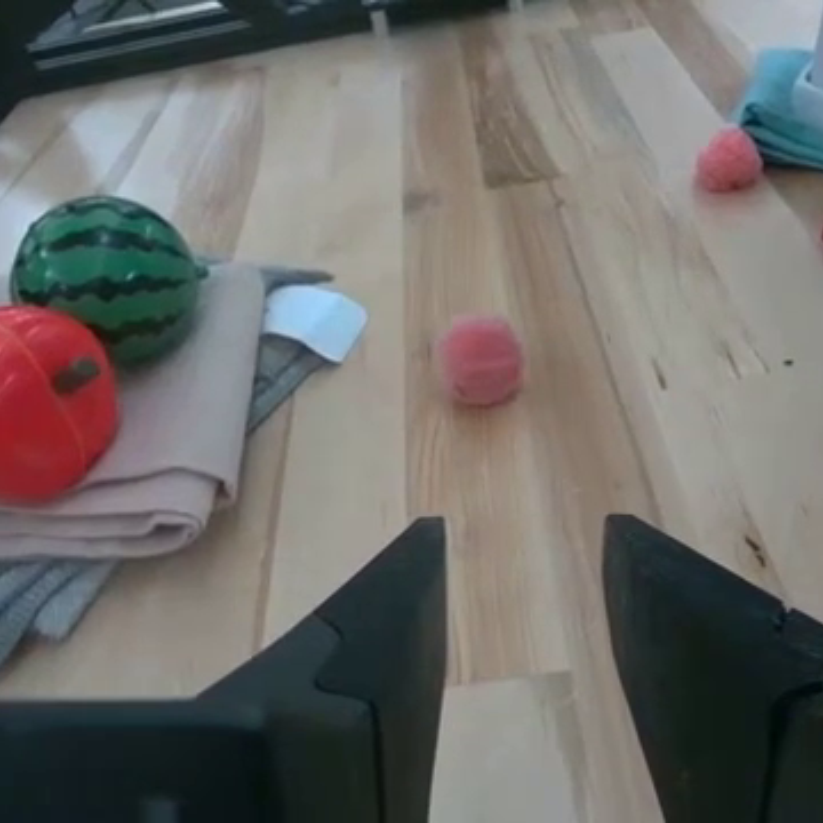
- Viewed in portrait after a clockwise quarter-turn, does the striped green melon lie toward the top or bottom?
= top
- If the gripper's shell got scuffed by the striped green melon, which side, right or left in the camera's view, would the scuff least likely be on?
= right
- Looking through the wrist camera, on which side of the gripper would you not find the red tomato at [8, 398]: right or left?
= right
